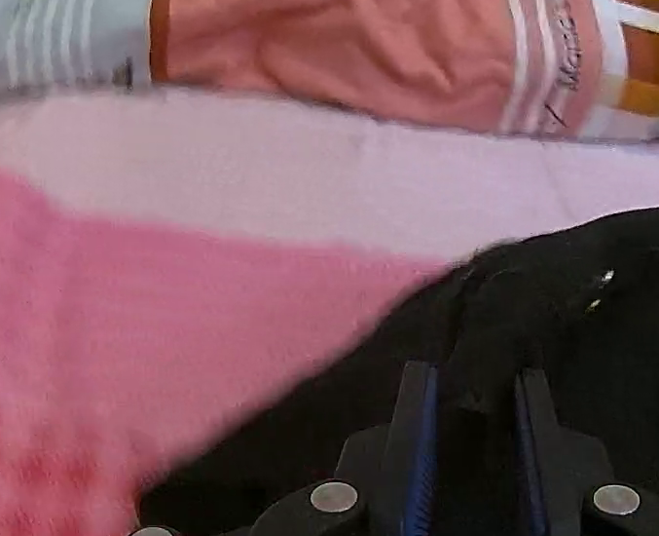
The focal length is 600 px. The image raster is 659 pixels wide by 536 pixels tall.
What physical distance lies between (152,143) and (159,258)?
0.102 m

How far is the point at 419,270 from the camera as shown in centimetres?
34.0

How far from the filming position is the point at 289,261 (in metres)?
0.332

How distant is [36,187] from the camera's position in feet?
1.069

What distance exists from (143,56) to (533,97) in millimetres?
303

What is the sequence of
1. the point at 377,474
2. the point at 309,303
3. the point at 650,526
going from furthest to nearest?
the point at 309,303 > the point at 377,474 > the point at 650,526

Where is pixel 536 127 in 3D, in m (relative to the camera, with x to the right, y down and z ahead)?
(0.168, -0.116, 0.457)

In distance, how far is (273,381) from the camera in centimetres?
27.8

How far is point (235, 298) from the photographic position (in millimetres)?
308

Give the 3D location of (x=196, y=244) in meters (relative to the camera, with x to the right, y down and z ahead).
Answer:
(-0.076, -0.012, 0.331)

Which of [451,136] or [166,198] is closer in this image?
[166,198]

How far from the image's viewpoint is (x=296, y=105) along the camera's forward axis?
43.9 centimetres

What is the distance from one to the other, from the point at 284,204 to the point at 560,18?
272 millimetres

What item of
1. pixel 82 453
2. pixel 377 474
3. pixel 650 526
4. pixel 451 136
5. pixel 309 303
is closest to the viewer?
pixel 650 526

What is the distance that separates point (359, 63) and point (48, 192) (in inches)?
9.52

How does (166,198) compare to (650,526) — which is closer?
(650,526)

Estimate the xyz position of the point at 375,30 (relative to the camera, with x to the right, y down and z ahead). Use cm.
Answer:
(2.9, -17.4, 41.5)

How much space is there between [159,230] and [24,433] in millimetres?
142

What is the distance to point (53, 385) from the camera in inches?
10.04

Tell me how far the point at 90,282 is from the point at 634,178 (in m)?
0.418

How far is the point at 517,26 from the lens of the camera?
16.66 inches

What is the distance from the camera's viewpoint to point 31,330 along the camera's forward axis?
270 millimetres

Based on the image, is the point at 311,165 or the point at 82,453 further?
the point at 311,165
